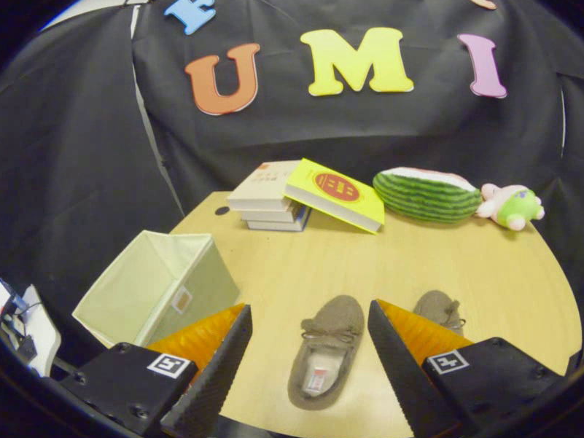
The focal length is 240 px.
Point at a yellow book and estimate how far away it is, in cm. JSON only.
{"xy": [343, 197], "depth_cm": 57.5}
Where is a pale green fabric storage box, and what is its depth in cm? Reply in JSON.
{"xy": [165, 285], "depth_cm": 47.1}
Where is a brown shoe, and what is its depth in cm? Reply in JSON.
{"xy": [333, 329], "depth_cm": 28.4}
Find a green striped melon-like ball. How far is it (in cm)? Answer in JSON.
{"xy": [431, 195], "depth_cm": 52.4}
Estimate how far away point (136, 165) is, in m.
0.851
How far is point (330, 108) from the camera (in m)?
0.718
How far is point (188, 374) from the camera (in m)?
0.061
